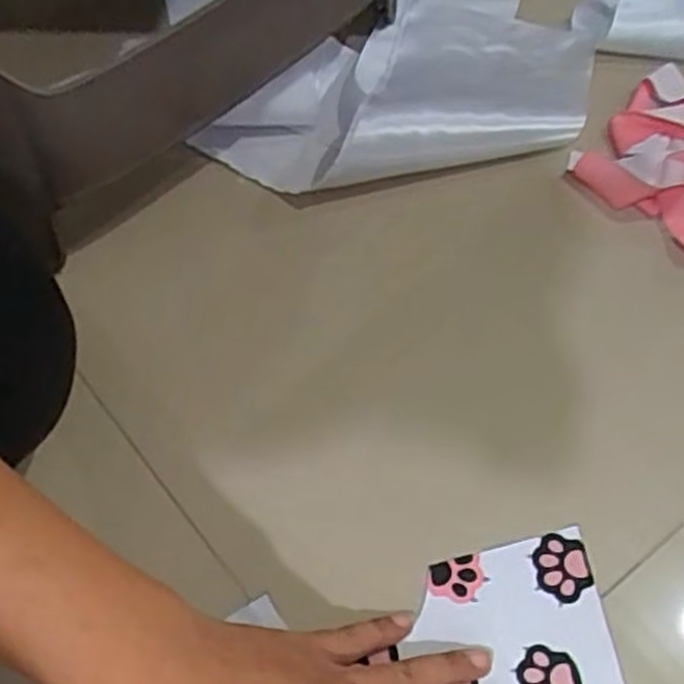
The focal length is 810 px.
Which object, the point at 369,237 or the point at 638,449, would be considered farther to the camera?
the point at 369,237

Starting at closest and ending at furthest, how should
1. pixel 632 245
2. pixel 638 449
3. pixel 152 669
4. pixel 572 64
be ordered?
pixel 152 669 → pixel 638 449 → pixel 632 245 → pixel 572 64

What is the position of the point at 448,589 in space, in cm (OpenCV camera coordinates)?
(5.6, 13.1, 41.5)

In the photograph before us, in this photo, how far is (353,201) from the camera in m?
0.548

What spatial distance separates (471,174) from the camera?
55.6 cm

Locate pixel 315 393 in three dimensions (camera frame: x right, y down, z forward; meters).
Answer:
(-0.016, 0.032, 0.503)

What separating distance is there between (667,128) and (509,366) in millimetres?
208

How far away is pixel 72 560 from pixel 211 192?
1.066 feet

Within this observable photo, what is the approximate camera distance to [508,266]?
21.31 inches

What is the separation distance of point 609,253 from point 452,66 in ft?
0.577

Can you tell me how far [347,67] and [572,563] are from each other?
1.258ft

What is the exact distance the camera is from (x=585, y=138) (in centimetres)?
58.1

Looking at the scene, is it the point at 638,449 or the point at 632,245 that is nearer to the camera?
the point at 638,449

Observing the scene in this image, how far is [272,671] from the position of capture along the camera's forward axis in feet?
1.015

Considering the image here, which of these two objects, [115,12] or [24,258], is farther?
[115,12]

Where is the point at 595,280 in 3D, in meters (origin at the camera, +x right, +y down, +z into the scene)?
(0.165, -0.040, 0.528)

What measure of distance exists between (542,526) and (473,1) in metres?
0.418

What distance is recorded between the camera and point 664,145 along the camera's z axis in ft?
1.835

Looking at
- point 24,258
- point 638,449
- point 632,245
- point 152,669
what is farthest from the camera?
point 632,245

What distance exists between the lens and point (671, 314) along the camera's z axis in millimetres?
508

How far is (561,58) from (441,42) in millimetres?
89

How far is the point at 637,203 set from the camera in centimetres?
53.9

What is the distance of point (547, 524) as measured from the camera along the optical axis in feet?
1.419
